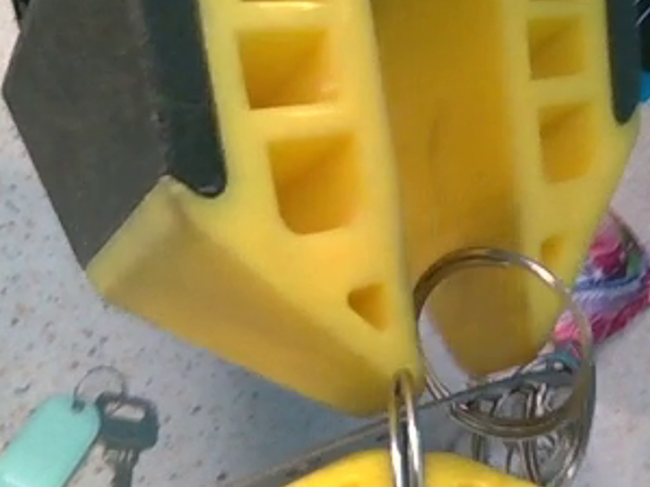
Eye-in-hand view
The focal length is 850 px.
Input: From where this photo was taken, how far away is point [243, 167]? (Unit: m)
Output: Roughly 0.078 m.
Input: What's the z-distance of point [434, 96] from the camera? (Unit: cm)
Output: 11.6 cm.
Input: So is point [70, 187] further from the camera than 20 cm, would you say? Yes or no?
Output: no
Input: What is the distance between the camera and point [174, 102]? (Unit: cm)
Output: That's 7.4 cm.
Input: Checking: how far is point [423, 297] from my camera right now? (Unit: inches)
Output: Around 4.5 in.
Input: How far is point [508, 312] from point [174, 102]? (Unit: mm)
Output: Roughly 56 mm.
